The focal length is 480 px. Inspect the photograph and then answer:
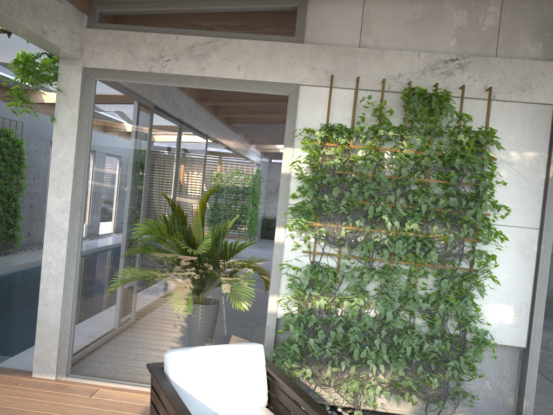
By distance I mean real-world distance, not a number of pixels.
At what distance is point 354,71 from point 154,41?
166cm

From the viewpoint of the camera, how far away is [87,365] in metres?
4.10

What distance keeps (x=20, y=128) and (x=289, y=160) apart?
8389mm

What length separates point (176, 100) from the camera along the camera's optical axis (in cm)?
399

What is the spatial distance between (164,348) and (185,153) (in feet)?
5.41

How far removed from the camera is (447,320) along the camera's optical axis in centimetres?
372

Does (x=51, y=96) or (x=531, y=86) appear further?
(x=51, y=96)

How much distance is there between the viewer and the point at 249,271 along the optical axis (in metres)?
3.97

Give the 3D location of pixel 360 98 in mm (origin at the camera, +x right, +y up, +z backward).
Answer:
(673, 877, -3840)

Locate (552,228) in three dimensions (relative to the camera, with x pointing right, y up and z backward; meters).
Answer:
(2.14, -0.17, -3.71)

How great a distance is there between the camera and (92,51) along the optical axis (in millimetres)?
3987

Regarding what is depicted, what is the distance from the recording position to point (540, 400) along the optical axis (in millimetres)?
3783

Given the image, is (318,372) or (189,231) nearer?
(318,372)

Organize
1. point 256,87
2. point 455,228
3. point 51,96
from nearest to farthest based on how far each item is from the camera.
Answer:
point 455,228 → point 256,87 → point 51,96

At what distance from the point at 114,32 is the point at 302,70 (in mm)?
1599

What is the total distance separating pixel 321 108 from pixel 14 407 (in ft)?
10.6

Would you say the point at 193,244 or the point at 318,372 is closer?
the point at 318,372

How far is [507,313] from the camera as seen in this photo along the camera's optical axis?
3774mm

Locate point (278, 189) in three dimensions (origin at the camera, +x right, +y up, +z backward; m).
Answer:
(0.02, 0.15, -3.93)

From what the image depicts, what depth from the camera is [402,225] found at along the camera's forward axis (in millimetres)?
3688

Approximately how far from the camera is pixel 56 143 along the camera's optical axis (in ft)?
13.2

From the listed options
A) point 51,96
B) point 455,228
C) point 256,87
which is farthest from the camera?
point 51,96

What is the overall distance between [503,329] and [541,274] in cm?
53
